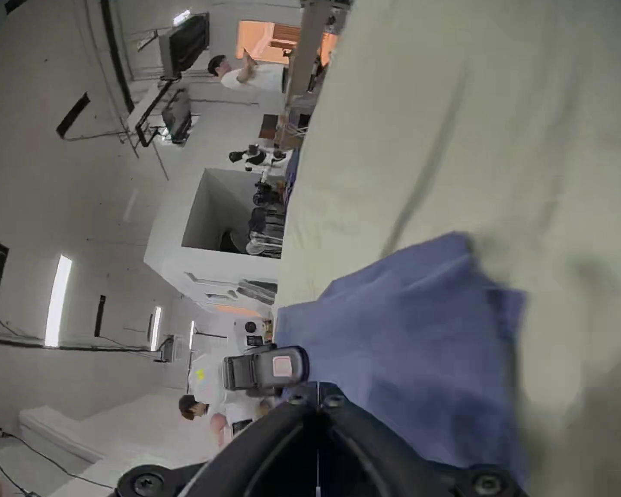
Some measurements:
Find the distance between point (x=231, y=215) and point (x=258, y=210). (Unit: feet) Roughly is fine. Use a full sentence.
A string stretched from point (x=231, y=215) to point (x=258, y=210) would measure 6 feet.

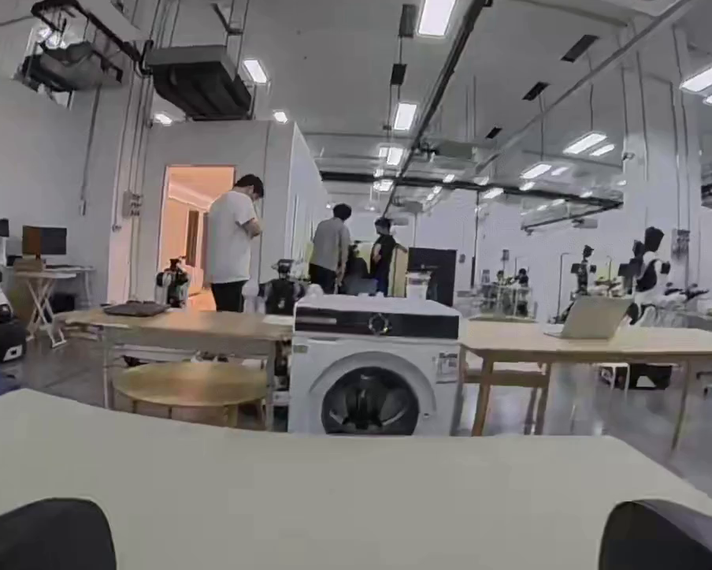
Find the distance between point (x=40, y=158) and point (x=684, y=193). (Unit: feet) Roughly is fine. Use a full sentence.
A string stretched from point (x=40, y=158) to point (x=684, y=193) would measure 30 feet.

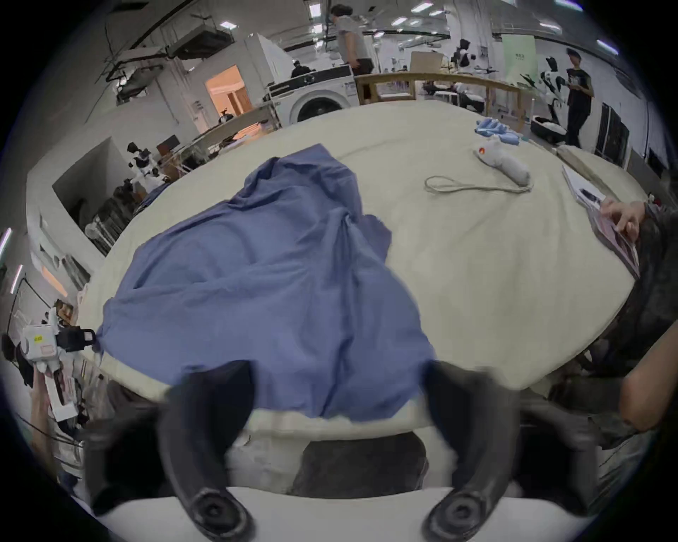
Find the distance between point (x=188, y=342) and point (x=362, y=135). (Unit: feet) Roughly is fine. Use a full sentence.
A string stretched from point (x=188, y=342) to point (x=362, y=135) would measure 2 feet.

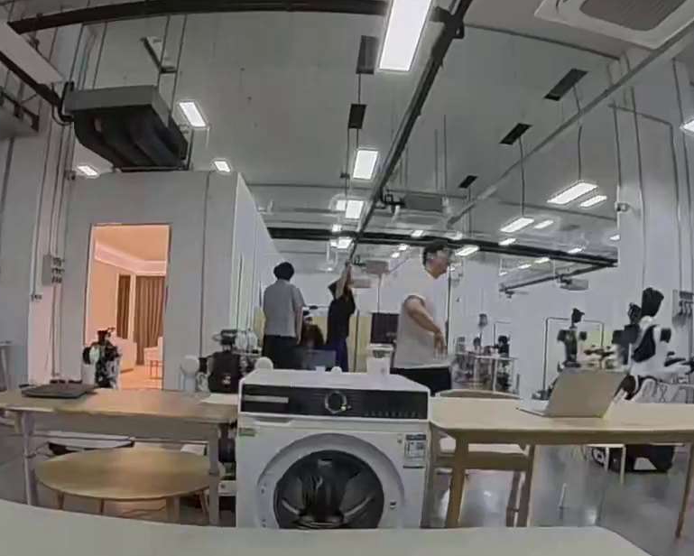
Find the distance between point (x=402, y=132) and point (x=691, y=317). (Unit: feet) Roughly is fine. Use a full sentence.
A string stretched from point (x=402, y=132) to point (x=691, y=317) would measure 15 feet.

